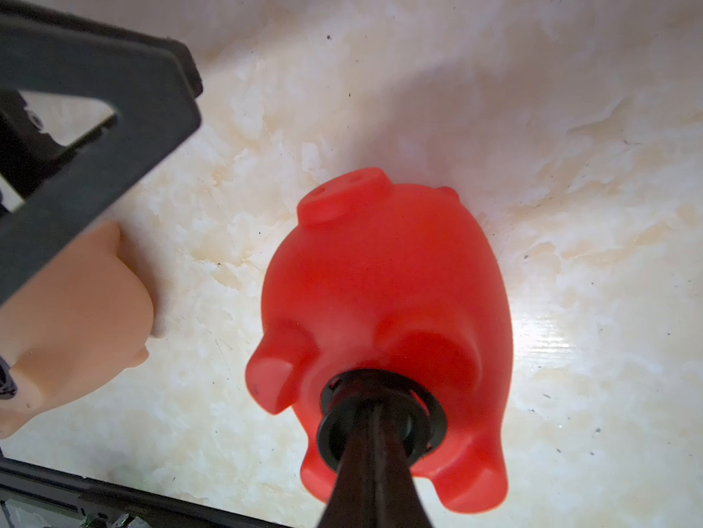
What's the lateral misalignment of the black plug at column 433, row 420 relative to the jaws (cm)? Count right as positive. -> +1.8
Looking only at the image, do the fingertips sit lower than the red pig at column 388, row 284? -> yes
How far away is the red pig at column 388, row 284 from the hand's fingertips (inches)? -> 1.7
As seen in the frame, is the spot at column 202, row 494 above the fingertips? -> no
